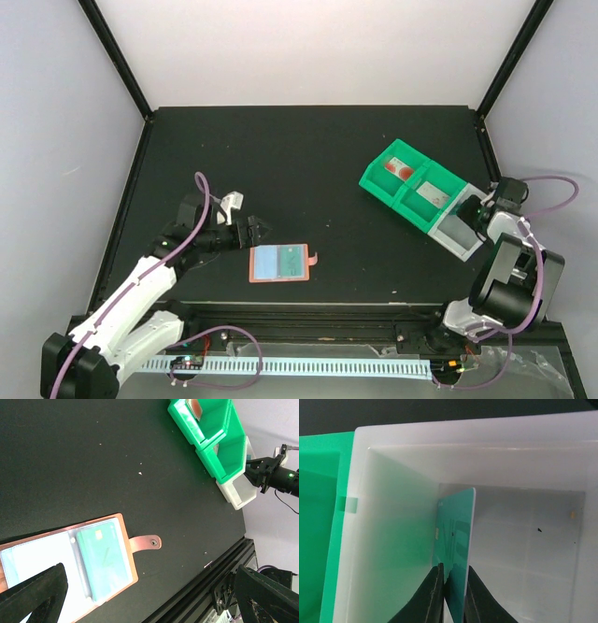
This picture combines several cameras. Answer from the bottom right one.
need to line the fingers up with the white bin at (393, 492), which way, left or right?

For the white bin at (393, 492), it's left.

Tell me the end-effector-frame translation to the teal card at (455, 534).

About 2 mm right, 20 mm up and 7 mm forward.

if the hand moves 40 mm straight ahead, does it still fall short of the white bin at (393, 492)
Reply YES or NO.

NO

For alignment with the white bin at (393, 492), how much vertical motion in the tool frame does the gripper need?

Offset is 40 mm up.

